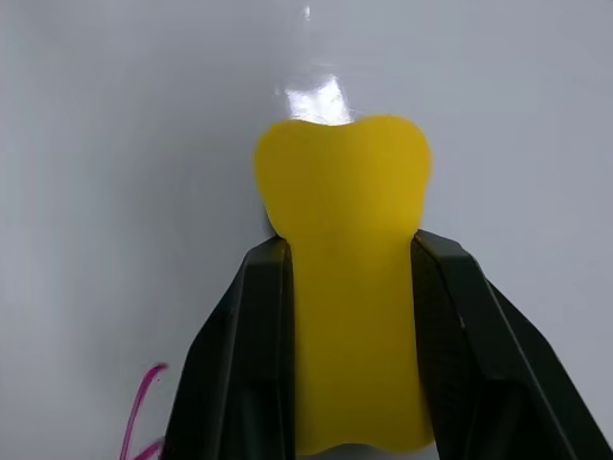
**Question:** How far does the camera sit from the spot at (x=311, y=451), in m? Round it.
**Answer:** 0.08

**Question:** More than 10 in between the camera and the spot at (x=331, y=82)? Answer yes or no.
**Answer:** No

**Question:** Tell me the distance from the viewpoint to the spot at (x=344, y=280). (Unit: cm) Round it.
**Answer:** 9

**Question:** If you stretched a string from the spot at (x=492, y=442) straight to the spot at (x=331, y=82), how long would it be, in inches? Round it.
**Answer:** 4

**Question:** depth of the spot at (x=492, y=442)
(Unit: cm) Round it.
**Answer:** 7

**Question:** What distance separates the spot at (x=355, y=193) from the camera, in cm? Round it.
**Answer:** 9

